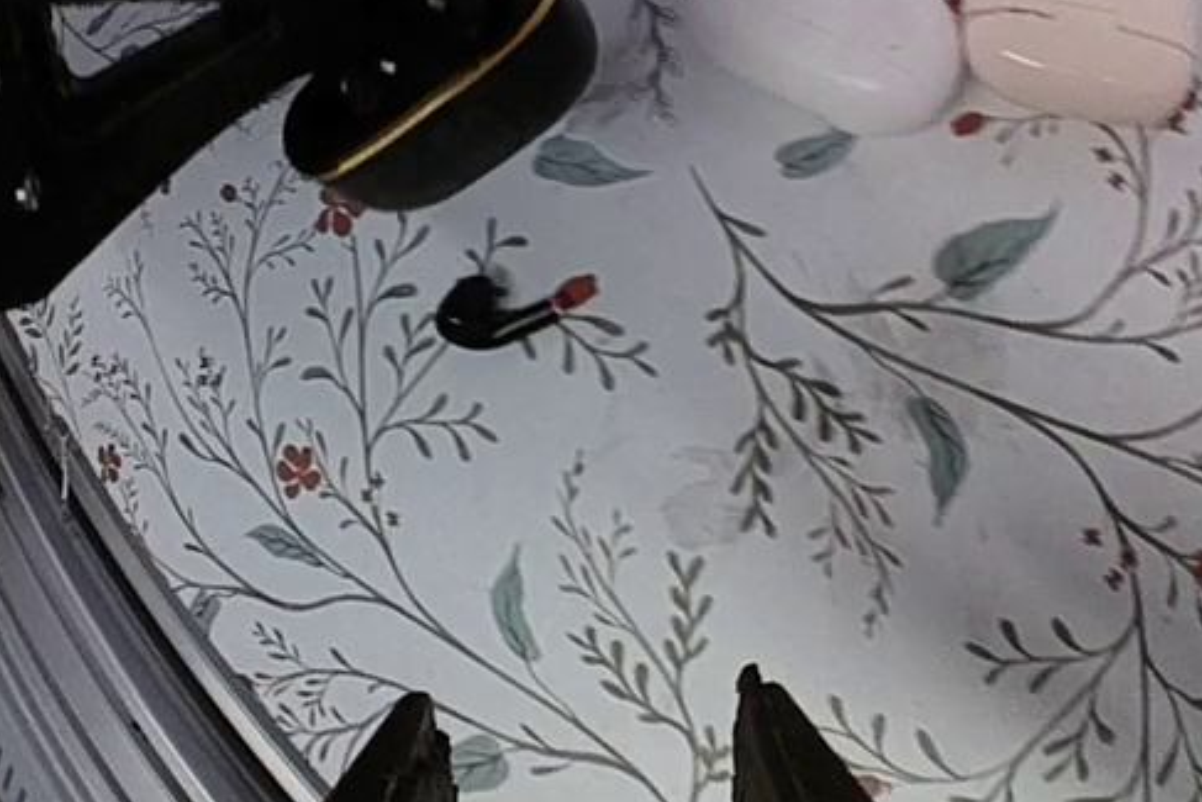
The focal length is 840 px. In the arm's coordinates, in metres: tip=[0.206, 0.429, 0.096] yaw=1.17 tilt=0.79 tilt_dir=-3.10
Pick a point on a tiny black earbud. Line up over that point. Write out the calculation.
Tiny black earbud: at (472, 322)
Where the gripper would land: (744, 626)
Gap right in the image ≈ -0.065 m
Gap up in the image ≈ 0.074 m
Image right, in the arm's axes = (cos(yaw), sin(yaw)) = (cos(1.17), sin(1.17)) = (0.390, 0.921)
Image up, in the arm's axes = (-sin(yaw), cos(yaw)) = (-0.921, 0.390)
Move = gap right × image right + gap up × image up = -0.065 × (0.390, 0.921) + 0.074 × (-0.921, 0.390) = (-0.094, -0.031) m
Goal = tip + move = (0.206, 0.429) + (-0.094, -0.031) = (0.112, 0.398) m
Length of the move = √((-0.094)² + (-0.031)²) = 0.099 m
Lined up before the move (within 0.02 m)? 0.099 ≥ 0.02, so no
